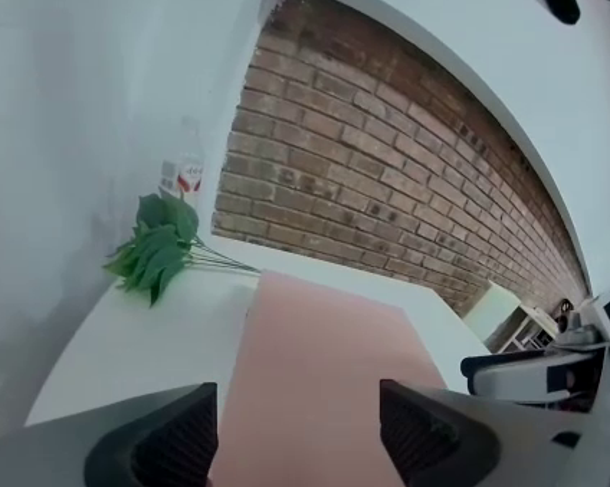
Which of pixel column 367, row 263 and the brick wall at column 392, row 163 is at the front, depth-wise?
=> the brick wall at column 392, row 163
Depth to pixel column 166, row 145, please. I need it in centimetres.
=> approx. 36.2 cm
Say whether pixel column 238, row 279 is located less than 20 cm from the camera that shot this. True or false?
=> false
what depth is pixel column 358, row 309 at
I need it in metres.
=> approx. 0.283 m
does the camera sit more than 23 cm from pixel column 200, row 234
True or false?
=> true
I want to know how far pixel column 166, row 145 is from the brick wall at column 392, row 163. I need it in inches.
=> approx. 25.2 in
